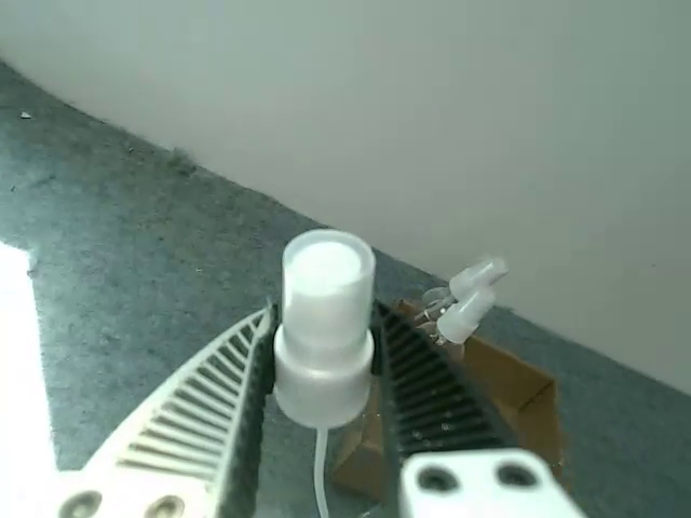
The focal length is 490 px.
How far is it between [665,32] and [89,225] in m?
0.545

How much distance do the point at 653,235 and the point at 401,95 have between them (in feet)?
1.027

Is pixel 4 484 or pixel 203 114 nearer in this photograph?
pixel 4 484

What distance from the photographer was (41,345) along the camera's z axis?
1.230 ft

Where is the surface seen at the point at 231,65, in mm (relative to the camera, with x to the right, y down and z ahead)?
(-122, -215, 530)

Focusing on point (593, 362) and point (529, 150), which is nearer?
point (529, 150)

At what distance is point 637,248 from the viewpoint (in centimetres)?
54.6

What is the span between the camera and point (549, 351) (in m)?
0.616

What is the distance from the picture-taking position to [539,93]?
1.523ft

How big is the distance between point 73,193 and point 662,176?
595 mm

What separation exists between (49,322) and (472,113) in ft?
1.407

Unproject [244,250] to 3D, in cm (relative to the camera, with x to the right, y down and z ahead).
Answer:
(-10.8, -1.3, 52.9)

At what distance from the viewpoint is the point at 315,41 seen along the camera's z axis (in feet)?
1.607

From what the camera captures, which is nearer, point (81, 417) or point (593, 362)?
point (81, 417)

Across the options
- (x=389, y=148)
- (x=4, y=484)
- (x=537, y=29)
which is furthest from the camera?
(x=389, y=148)

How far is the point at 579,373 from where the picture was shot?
605mm

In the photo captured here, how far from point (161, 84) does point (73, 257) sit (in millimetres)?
238

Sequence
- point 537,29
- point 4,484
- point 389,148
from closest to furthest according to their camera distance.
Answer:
point 4,484 < point 537,29 < point 389,148

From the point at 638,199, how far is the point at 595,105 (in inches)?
4.68

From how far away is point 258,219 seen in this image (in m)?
0.572

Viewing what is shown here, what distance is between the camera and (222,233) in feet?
1.757

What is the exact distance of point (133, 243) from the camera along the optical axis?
484 mm

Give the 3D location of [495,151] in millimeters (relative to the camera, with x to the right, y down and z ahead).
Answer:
(159, -117, 514)
